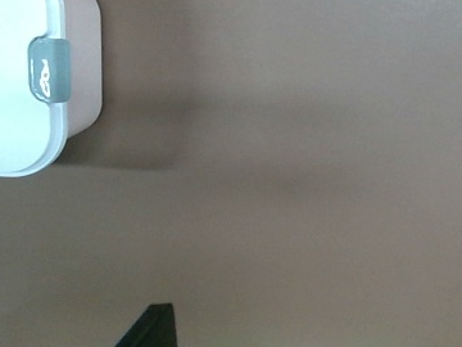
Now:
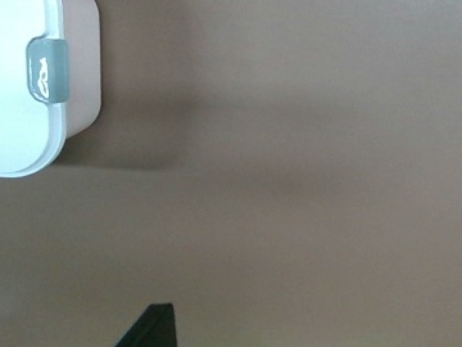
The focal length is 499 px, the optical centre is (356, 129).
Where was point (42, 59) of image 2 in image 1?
[44, 59]
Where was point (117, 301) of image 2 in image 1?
[117, 301]
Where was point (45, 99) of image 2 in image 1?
[47, 99]
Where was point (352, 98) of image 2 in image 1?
[353, 98]
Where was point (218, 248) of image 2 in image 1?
[219, 248]
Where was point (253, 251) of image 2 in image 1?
[253, 251]
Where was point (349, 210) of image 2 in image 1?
[350, 210]
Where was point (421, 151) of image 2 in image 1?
[422, 151]
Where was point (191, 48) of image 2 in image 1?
[193, 48]
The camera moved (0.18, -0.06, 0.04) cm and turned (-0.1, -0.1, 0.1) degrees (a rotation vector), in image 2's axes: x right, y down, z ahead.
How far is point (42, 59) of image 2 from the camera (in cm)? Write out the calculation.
Same point in image 1: (44, 59)
Lens distortion: small
With the camera's turn undone = (44, 59) rotated by (0.1, 0.1, -0.1) degrees = (45, 59)
Parallax in x = 45 - 42 = 3 px, too small to triangulate
Estimated depth ≈ 49.3 cm
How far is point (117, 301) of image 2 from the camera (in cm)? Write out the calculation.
Same point in image 1: (117, 301)
Lens distortion: small
With the camera's turn undone = (117, 301) rotated by (0.1, 0.1, -0.1) degrees = (119, 300)
Parallax in x = 119 - 117 = 2 px, too small to triangulate
Estimated depth ≈ 72.0 cm
